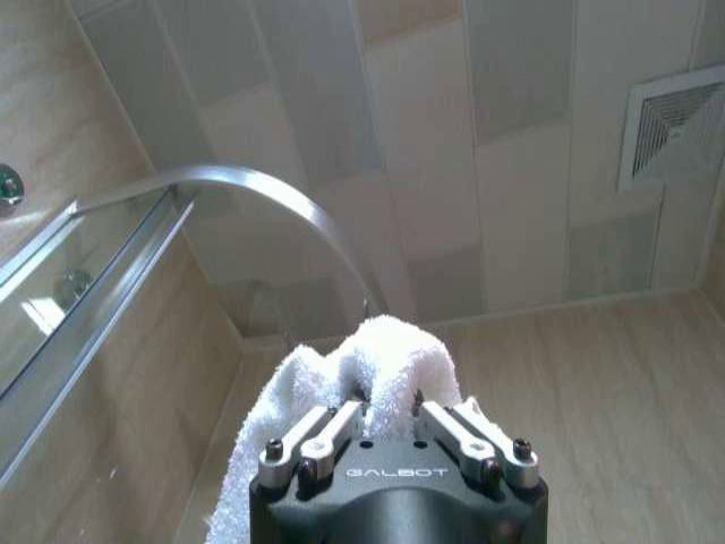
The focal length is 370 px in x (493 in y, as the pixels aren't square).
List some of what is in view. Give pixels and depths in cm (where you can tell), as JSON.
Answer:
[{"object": "ceiling panels", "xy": [453, 137], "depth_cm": 120.4}, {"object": "towel", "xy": [385, 358]}]

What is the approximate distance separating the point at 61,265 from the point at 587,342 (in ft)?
5.62

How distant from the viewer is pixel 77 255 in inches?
41.44

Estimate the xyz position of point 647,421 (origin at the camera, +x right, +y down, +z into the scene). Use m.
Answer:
(0.883, 0.343, 1.152)

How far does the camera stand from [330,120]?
4.021 feet

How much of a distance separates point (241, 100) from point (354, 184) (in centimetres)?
42.9

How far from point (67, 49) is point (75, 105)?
0.13 m

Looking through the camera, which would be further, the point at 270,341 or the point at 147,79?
the point at 270,341

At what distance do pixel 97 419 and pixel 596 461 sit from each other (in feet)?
5.02

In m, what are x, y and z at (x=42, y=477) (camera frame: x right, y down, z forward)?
(-0.856, 0.402, 0.975)

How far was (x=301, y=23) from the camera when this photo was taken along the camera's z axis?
1097mm

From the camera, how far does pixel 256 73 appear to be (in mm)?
1185

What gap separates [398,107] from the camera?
117.9cm

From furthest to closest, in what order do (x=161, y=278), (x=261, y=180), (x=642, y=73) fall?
1. (x=161, y=278)
2. (x=642, y=73)
3. (x=261, y=180)

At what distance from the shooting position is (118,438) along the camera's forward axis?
1.18 metres

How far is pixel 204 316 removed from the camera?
5.276 feet

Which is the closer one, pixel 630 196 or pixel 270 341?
pixel 630 196

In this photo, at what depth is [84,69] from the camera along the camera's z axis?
1.21 meters
